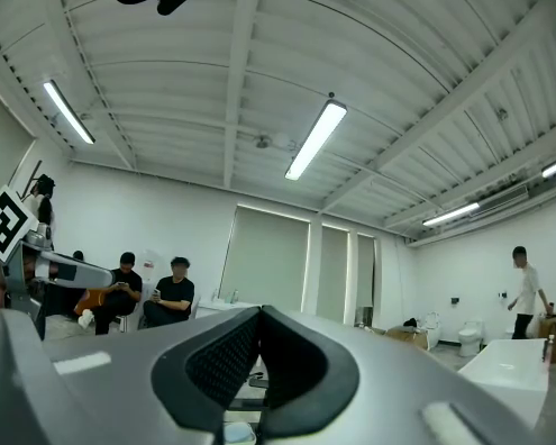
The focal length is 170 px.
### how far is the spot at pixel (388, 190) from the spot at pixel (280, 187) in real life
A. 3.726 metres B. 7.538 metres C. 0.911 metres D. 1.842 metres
D

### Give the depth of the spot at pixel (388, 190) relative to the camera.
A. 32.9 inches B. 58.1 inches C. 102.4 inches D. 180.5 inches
C

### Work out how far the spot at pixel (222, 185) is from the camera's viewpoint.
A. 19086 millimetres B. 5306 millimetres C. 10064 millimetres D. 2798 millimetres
D

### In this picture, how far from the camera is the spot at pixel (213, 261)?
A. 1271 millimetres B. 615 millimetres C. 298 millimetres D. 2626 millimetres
D

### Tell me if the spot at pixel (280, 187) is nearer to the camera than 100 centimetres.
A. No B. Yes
A

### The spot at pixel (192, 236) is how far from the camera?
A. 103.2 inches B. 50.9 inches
A

